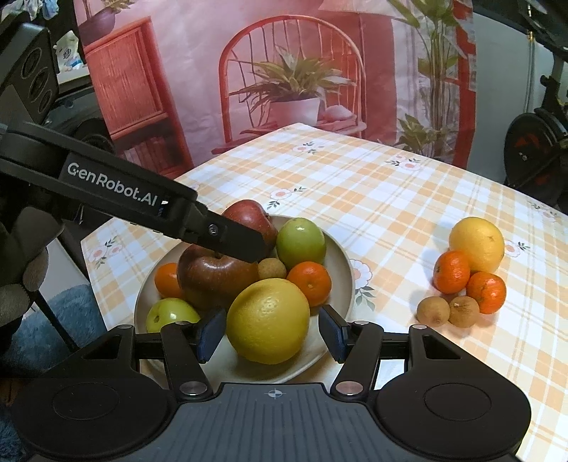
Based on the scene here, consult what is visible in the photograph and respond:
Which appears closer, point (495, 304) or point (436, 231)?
point (495, 304)

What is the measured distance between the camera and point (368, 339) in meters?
0.083

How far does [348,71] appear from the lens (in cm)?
59.7

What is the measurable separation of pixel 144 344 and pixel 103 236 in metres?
0.388

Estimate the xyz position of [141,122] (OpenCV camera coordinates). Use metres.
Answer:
(-0.354, -0.339, 0.593)

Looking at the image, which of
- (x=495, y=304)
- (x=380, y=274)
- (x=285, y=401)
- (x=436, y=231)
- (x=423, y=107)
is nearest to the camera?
(x=285, y=401)

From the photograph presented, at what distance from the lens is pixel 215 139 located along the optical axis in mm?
682

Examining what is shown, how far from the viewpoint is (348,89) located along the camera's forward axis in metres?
0.634

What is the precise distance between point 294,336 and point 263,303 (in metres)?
0.025

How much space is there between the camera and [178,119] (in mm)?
618

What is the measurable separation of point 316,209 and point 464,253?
19.1cm

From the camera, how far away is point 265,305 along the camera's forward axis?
0.469 ft

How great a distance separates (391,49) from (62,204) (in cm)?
84.9

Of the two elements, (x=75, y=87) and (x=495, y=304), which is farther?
(x=75, y=87)

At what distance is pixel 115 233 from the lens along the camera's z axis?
380mm

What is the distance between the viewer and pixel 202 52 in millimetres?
514

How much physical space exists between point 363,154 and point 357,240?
0.812 ft

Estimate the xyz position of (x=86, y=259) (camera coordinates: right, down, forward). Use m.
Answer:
(-0.292, 0.017, 0.341)

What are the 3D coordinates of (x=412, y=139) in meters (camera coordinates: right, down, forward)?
(0.473, -0.369, 0.750)

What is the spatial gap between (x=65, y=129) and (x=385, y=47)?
115.2cm

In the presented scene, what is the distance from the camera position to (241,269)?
0.196 m

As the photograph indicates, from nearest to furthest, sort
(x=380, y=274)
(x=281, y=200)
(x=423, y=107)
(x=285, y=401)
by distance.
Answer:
1. (x=285, y=401)
2. (x=380, y=274)
3. (x=281, y=200)
4. (x=423, y=107)

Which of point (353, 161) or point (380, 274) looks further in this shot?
point (353, 161)
